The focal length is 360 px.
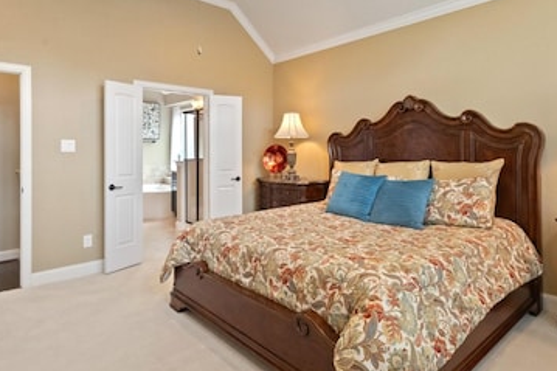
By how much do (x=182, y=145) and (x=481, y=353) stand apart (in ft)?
21.7

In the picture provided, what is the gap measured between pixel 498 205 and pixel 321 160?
2.19 meters

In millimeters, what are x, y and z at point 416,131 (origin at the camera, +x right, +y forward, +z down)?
(1416, 3807, -585)

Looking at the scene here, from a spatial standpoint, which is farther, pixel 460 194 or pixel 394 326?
pixel 460 194

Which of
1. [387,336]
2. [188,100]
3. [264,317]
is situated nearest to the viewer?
[387,336]

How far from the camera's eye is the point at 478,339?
2.24m

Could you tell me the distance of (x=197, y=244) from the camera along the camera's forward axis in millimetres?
2791

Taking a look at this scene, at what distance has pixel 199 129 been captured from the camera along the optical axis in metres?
6.41

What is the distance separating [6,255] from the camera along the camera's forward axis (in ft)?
14.2

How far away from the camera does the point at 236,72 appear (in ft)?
16.5

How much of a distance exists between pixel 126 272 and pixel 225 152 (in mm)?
1905

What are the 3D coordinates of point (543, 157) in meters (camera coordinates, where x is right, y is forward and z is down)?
(2.20, 3.12, -0.25)

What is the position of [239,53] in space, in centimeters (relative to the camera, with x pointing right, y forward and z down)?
(-57, 503, -190)

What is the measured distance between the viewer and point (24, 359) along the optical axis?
226cm

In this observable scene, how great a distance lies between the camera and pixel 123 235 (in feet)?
12.9

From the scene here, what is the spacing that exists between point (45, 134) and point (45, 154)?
7.8 inches

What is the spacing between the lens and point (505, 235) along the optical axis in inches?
108

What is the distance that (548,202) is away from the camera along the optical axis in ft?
10.3

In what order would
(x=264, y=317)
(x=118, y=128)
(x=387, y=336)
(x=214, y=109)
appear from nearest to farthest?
(x=387, y=336), (x=264, y=317), (x=118, y=128), (x=214, y=109)

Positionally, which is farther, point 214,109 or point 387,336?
point 214,109

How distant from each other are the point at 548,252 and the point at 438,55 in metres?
2.03

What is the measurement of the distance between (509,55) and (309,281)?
282cm

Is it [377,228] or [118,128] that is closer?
[377,228]
